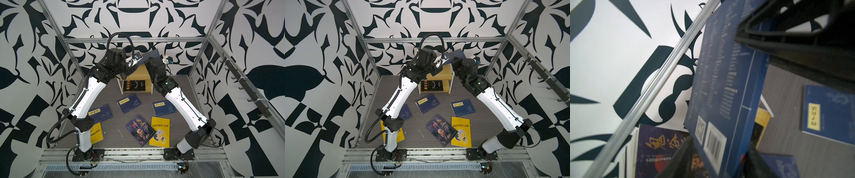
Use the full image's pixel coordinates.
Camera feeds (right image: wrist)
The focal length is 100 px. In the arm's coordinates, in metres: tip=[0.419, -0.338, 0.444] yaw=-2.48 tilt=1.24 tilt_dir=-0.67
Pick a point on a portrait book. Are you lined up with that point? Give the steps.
Portrait book: at (656, 145)
Going straight down, the gripper lands at: (715, 142)
Offset right in the image ≈ -0.186 m
Offset up in the image ≈ 0.025 m (as if seen from straight overhead; perspective puts the point's pixel below the landing spot)
Image right, in the arm's axes = (cos(yaw), sin(yaw)) = (cos(-2.48), sin(-2.48)) = (-0.789, -0.614)
Image up, in the arm's axes = (-sin(yaw), cos(yaw)) = (0.614, -0.789)
Move = offset right × image right + offset up × image up = -0.186 × (-0.789, -0.614) + 0.025 × (0.614, -0.789) = (0.162, 0.094) m
New position = tip + move = (0.419, -0.338) + (0.162, 0.094) = (0.581, -0.244) m
Length of the move = √(0.162² + 0.094²) = 0.187 m
Lined up (within 0.02 m)? 0.187 ≥ 0.02, so no
